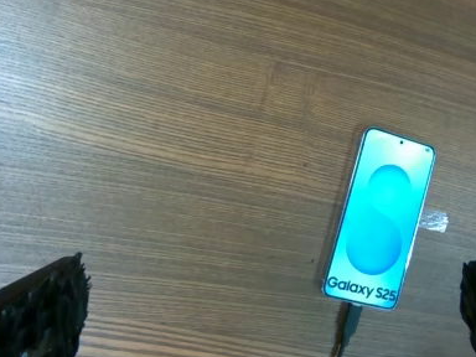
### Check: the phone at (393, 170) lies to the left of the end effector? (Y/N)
N

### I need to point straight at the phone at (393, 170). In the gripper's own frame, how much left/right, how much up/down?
9.6 cm right / 10.3 cm down

